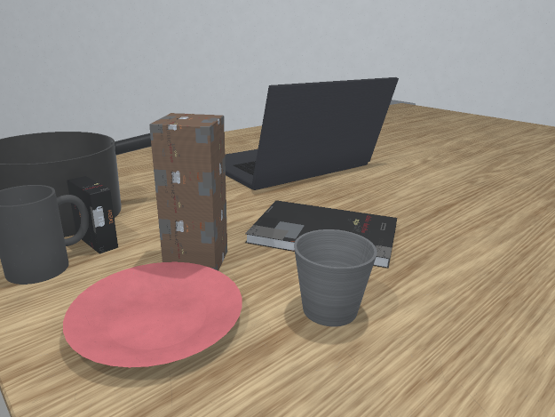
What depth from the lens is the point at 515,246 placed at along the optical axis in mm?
632

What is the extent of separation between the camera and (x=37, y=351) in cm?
40.9

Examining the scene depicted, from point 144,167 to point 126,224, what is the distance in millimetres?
301

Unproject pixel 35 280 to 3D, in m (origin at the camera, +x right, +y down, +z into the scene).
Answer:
(-0.293, 0.087, 0.514)

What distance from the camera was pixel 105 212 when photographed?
0.572 metres

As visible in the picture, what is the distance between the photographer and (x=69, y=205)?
617 mm

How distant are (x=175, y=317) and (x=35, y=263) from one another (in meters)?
0.194

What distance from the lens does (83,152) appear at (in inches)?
30.05

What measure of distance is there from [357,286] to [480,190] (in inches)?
21.65

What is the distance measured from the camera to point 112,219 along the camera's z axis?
1.910 ft

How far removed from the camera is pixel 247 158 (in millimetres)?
986

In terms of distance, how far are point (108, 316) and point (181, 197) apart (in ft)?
0.494

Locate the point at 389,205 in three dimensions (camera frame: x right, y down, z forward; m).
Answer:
(0.203, -0.005, 0.770)

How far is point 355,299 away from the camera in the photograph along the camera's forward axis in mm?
440

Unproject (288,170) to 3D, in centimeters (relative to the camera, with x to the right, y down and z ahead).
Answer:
(2.1, -7.7, 84.9)

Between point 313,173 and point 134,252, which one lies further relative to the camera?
point 313,173

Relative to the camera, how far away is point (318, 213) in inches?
27.19

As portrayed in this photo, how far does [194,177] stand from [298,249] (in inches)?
5.68

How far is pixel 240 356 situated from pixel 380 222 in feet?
1.127
